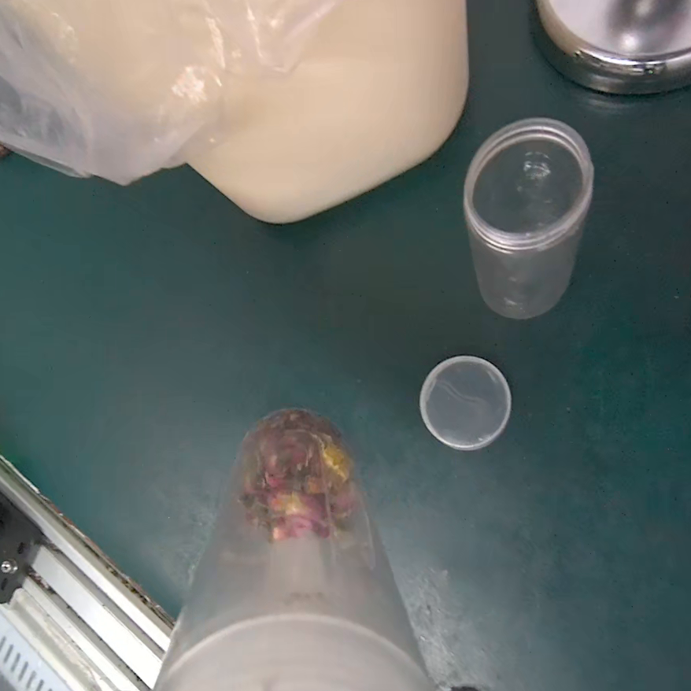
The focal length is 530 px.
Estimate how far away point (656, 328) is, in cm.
31.1
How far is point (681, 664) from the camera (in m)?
0.288
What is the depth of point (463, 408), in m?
0.343
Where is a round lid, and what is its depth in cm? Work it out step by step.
Location: (464, 393)
Edges: (465, 356), (465, 449)
Size in pixels = 449 - 356 = 93 px
Real size: about 5.7 cm
Distance from the camera = focal length * real size / size in pixels = 530 * 5.7 / 93 = 32.5 cm
